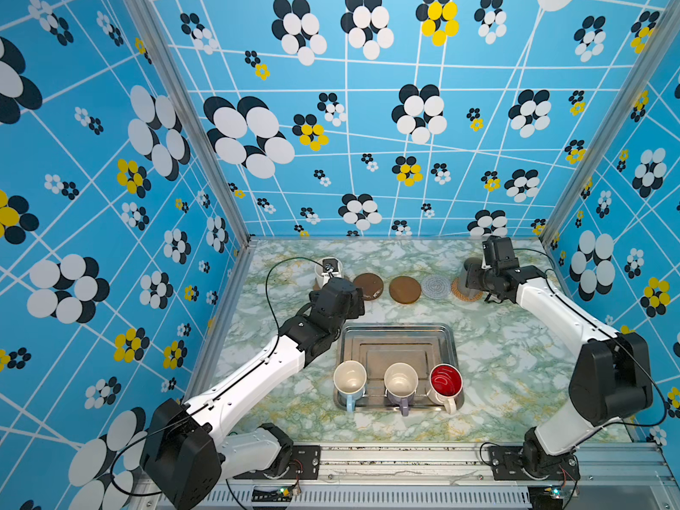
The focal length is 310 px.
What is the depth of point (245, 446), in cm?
54.9
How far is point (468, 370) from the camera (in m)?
0.899
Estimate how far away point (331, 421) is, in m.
0.817
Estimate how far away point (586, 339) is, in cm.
48.1
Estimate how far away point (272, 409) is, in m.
0.836
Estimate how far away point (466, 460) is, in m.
0.768
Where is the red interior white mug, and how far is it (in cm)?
(446, 380), 85.9 cm
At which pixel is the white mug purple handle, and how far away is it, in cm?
(401, 380), 87.0 cm
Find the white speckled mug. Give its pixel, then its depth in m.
(325, 269), 0.673 m
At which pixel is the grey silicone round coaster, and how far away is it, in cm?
(435, 287), 107.5 cm
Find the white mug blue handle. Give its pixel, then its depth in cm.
(350, 378), 86.9 cm
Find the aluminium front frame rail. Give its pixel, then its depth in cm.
(366, 476), 73.9 cm
